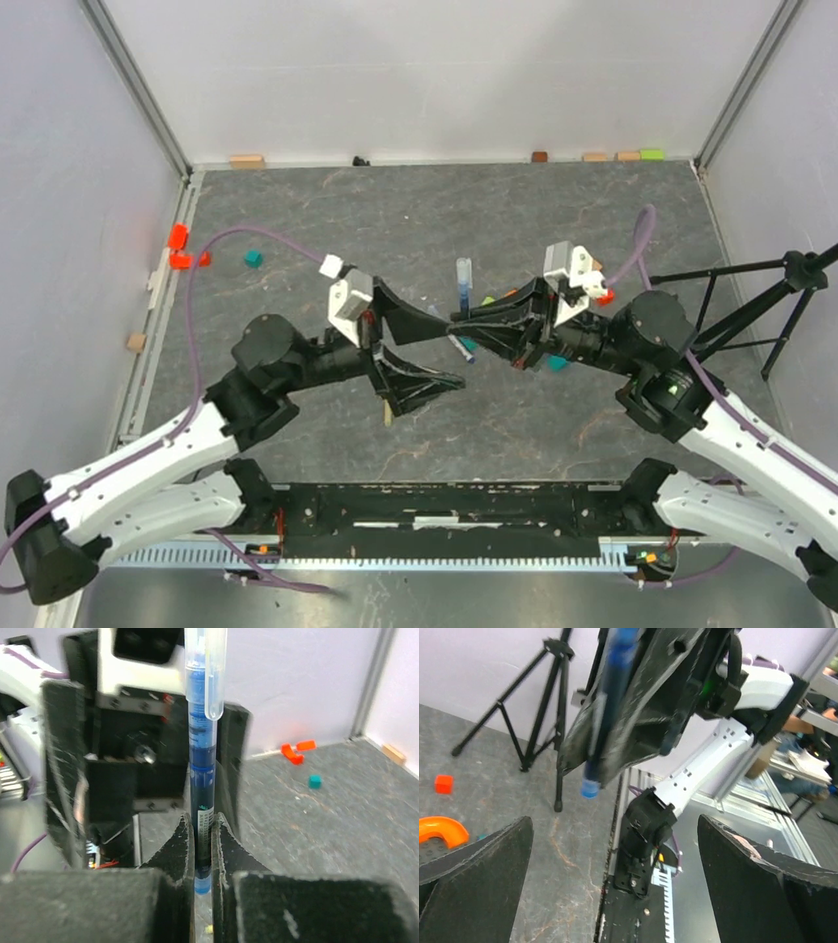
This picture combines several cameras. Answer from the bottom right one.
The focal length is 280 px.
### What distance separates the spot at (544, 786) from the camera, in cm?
Around 63.8 centimeters.

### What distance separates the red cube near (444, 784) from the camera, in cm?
Around 51.1 centimeters.

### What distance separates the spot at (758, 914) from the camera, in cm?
Around 8.6 centimeters.

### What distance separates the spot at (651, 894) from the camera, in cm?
Around 52.0 centimeters.

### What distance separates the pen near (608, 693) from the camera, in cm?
Around 10.8 centimeters.

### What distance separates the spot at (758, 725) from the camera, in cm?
Around 46.8 centimeters.

